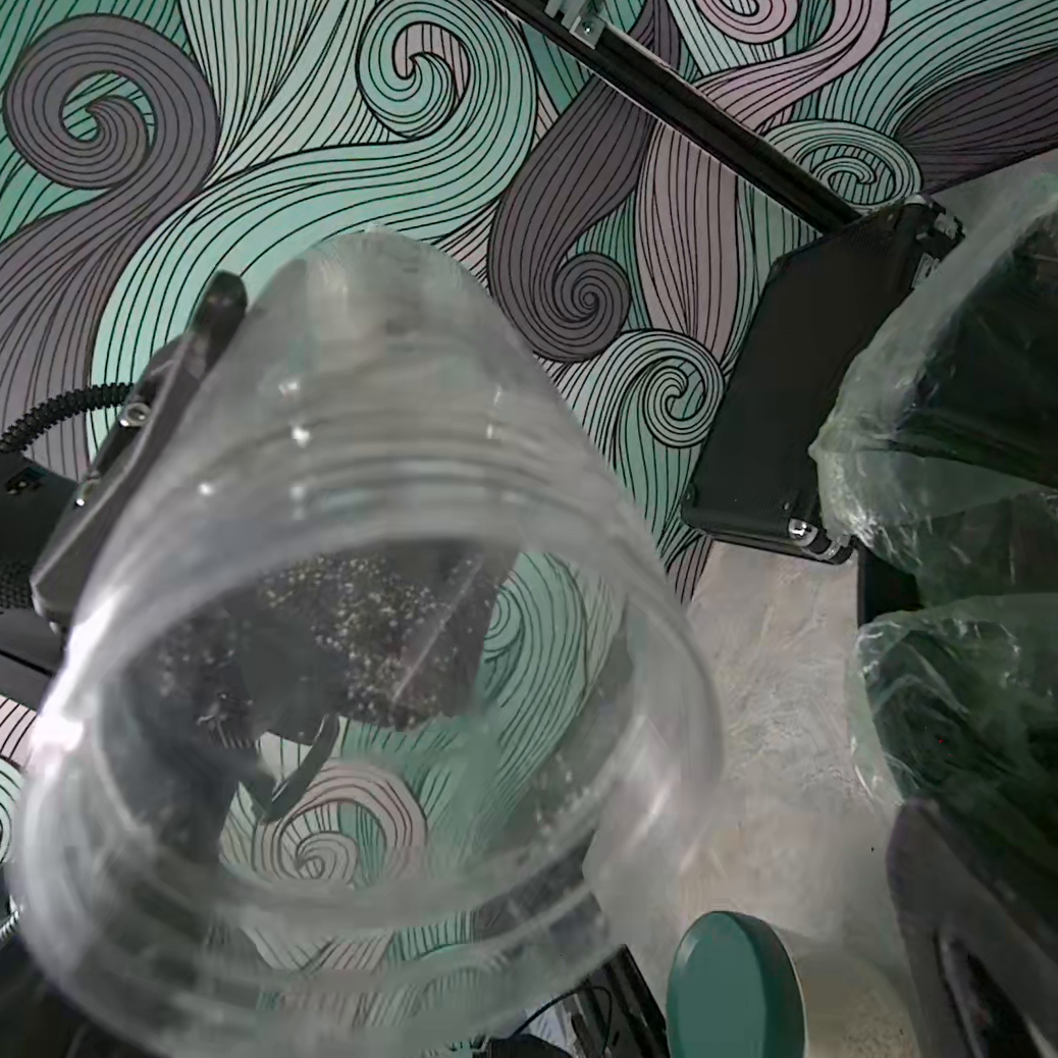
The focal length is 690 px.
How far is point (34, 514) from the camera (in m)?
0.227
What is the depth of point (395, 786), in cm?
9.5
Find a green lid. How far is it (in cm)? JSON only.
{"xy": [731, 984], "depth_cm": 34.0}
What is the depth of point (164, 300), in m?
0.643
